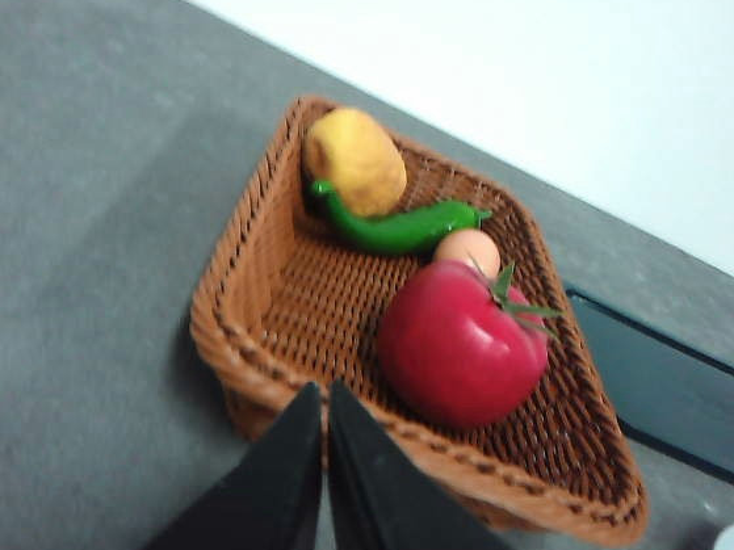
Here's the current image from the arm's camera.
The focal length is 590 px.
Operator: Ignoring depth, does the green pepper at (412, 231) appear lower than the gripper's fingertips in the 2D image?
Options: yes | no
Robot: no
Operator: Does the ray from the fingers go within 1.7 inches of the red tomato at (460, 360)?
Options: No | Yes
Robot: No
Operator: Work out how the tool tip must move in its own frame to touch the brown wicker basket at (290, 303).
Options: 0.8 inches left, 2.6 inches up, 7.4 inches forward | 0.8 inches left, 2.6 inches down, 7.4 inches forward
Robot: 0.8 inches left, 2.6 inches down, 7.4 inches forward
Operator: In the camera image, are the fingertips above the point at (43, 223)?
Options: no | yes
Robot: no
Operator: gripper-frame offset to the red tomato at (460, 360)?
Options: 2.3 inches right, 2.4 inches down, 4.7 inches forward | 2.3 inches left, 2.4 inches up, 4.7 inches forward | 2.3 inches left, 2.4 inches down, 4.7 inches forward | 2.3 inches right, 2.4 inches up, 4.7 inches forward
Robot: 2.3 inches right, 2.4 inches down, 4.7 inches forward
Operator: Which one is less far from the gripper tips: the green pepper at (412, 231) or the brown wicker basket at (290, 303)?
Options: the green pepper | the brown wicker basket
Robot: the brown wicker basket
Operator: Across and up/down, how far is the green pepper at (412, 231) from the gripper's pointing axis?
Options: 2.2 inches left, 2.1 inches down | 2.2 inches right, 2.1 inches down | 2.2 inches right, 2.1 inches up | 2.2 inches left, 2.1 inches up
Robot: 2.2 inches right, 2.1 inches down
